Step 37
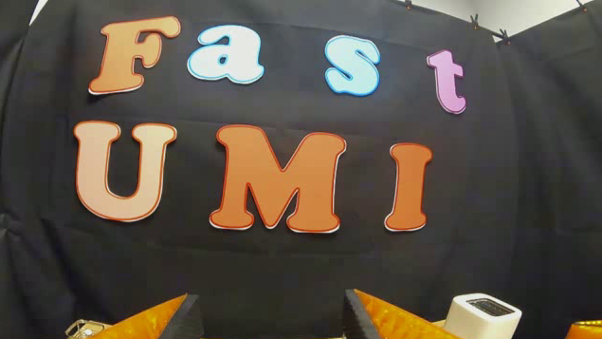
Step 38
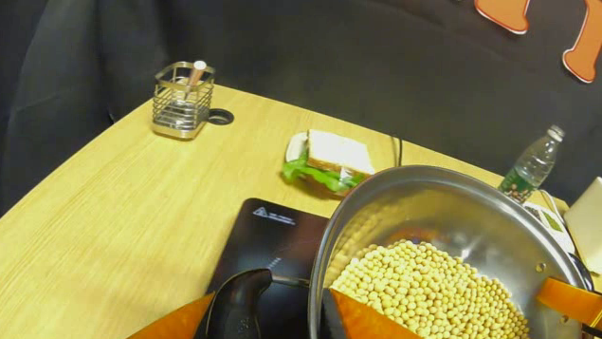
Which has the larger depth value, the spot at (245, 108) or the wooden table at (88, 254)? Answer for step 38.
spot at (245, 108)
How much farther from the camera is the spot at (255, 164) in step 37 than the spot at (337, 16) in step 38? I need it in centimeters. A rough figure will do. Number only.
23
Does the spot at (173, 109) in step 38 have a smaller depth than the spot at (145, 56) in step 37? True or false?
true
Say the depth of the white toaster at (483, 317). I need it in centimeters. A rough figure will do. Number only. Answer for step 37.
55
